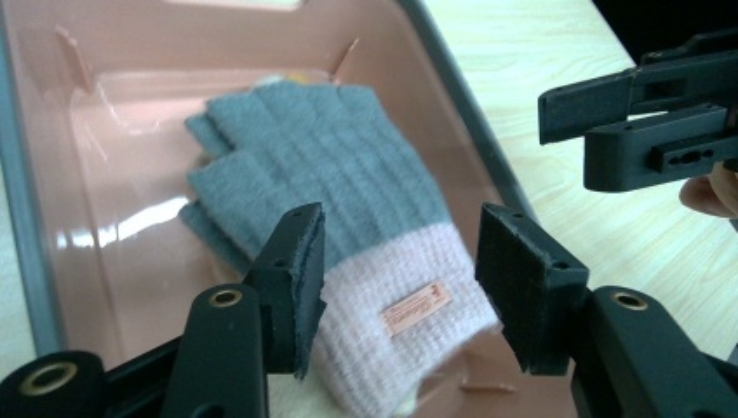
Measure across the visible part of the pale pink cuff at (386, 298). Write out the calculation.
Actual size ≈ 5.3 cm
Endpoints: (363, 251), (425, 376)
Size in the image = √((425 - 363)² + (376 - 251)²) = 140 px
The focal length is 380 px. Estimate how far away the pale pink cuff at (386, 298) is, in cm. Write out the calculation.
Distance = focal length × actual size / size in the image = 380 × 5.3 / 140 = 14.4 cm
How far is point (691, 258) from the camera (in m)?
0.42
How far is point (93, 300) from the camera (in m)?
0.17
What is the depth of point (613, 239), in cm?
37.2
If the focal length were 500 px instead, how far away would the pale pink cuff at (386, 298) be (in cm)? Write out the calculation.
Distance = focal length × actual size / size in the image = 500 × 5.3 / 140 = 18.9 cm
